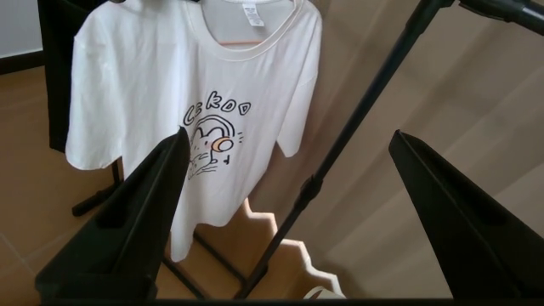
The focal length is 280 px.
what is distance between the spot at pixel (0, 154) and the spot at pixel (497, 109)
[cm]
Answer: 178.6
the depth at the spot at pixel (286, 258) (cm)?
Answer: 124.1
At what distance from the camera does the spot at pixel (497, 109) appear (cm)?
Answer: 60.1
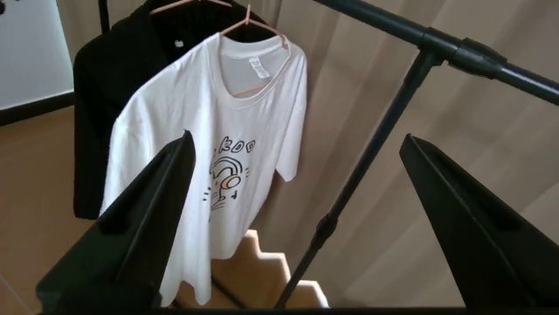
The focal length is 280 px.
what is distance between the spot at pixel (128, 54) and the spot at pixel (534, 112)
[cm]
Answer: 81.9
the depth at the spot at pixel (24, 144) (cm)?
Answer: 143.0
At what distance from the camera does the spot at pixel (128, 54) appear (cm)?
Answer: 50.6
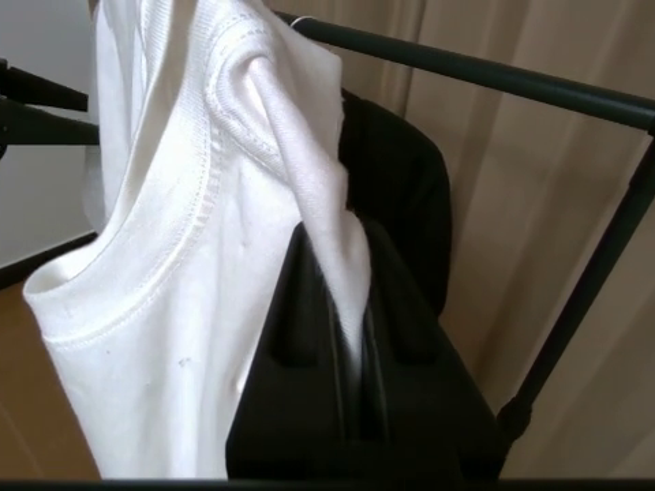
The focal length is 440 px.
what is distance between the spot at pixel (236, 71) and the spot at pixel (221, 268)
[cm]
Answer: 6.7
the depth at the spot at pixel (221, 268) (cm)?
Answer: 15.5
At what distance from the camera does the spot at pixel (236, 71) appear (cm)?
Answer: 12.0
